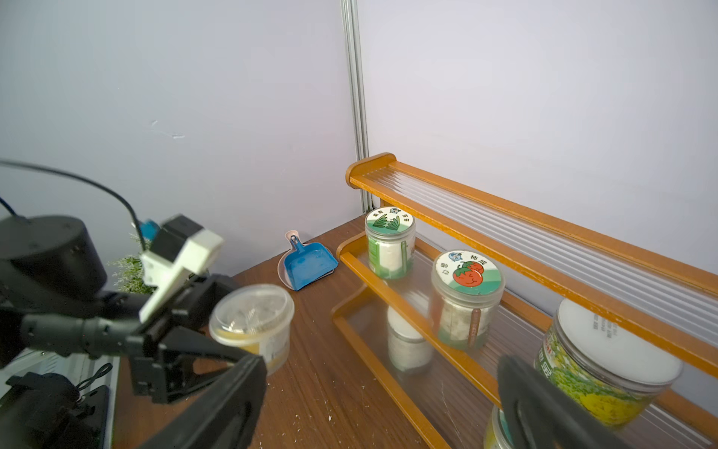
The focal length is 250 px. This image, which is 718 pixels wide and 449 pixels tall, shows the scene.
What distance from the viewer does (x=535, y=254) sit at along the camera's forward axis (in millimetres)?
243

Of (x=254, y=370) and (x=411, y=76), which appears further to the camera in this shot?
(x=411, y=76)

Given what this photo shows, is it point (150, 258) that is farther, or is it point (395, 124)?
point (395, 124)

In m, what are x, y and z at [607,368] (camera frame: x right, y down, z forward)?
(0.198, 0.107, 0.191)

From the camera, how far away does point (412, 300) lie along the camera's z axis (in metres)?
0.394

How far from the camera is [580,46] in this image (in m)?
0.336

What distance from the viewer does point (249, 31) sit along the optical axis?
586mm

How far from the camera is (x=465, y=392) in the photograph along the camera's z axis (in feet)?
1.358

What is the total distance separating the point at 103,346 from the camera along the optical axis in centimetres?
24.8

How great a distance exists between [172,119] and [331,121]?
0.386 m

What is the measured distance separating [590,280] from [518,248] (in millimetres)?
61

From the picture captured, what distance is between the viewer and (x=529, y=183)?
0.451 m

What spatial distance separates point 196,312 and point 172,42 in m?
0.543

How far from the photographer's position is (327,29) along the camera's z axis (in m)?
0.663

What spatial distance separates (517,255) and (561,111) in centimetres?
28.5

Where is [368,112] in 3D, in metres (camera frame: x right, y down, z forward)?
(0.030, -0.314, 0.764)

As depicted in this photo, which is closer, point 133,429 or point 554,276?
point 554,276

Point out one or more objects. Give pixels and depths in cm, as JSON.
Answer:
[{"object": "leafy jar", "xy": [607, 374], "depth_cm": 19.2}]
